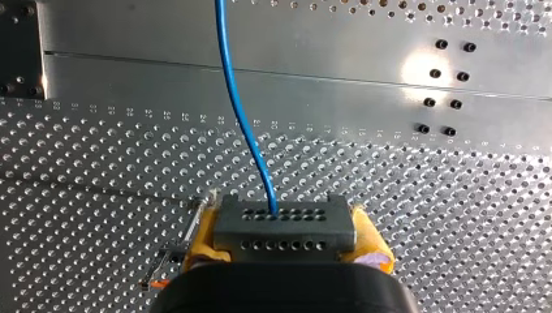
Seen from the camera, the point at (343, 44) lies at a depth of 41.3 centimeters.
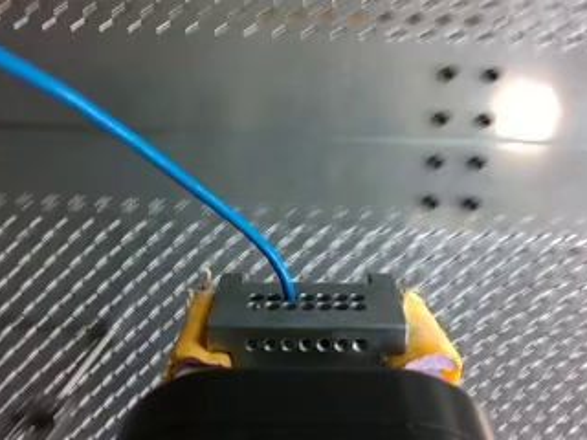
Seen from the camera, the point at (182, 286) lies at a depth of 43.5 centimeters.
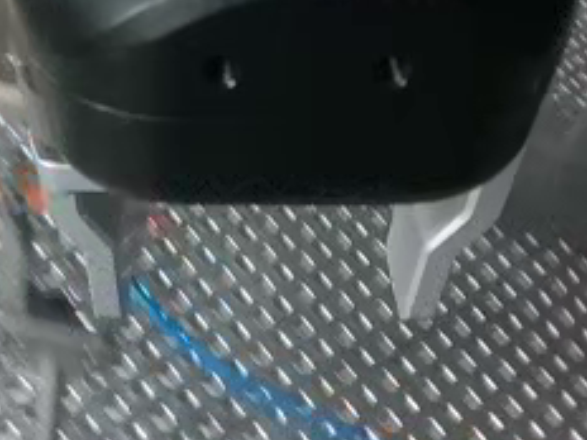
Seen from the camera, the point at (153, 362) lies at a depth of 32.9 centimeters.
